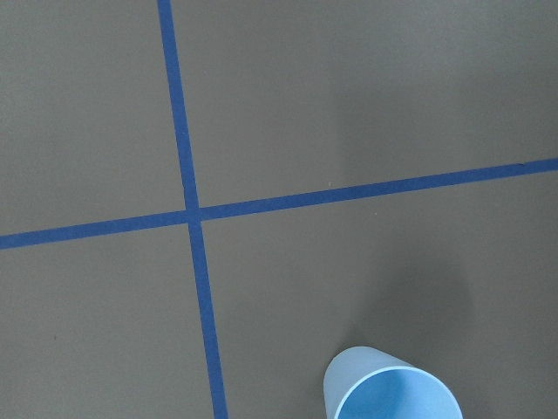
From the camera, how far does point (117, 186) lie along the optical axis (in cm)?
30.9

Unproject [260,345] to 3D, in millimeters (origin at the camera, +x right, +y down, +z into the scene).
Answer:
(-14, 103, 312)

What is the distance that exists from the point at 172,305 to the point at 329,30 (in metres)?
0.250

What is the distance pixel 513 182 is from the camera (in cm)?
33.4

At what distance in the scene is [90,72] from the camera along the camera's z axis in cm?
31.2

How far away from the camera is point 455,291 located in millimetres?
325

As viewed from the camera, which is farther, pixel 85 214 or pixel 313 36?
pixel 313 36

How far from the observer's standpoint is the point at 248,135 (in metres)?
0.319

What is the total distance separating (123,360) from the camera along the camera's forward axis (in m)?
0.304

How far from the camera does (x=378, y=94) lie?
32.9 centimetres

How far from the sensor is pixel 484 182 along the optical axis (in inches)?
13.06

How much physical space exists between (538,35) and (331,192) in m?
0.225

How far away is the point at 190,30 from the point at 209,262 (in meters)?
0.183

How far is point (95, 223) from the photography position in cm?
30.7

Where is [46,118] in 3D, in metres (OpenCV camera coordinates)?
(-0.177, -0.071, 0.308)

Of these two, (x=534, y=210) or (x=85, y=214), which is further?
(x=534, y=210)

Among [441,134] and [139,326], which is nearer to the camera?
[139,326]

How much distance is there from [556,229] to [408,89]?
0.169 metres

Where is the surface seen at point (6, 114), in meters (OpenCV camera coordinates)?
(-0.207, -0.073, 0.306)

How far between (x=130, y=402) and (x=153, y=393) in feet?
0.061

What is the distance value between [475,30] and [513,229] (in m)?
0.169
